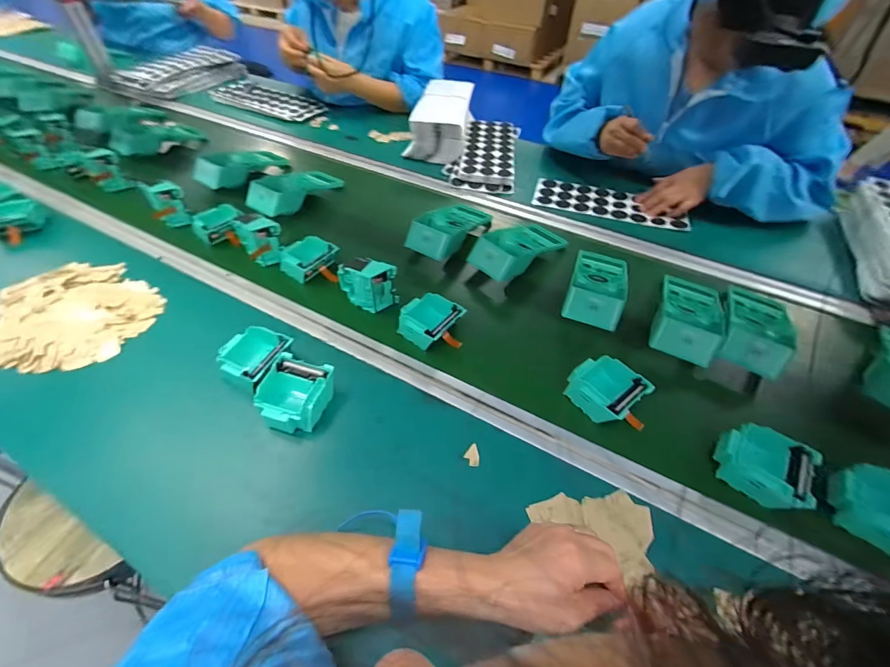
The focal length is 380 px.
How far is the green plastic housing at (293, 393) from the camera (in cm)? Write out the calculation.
Edge pixels: (302, 361), (282, 432)
True span ≈ 9.0 cm
Apparent span = √((302 − 282)² + (432 − 361)²) = 74 px
Depth = focal length × true span ÷ apparent span = 380 × 9.0 ÷ 74 = 46.2 cm
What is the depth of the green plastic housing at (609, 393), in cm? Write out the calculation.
Edge pixels: (577, 365), (630, 413)
True span ≈ 9.0 cm
Apparent span = √((630 − 577)² + (413 − 365)²) = 72 px
Depth = focal length × true span ÷ apparent span = 380 × 9.0 ÷ 72 = 47.5 cm
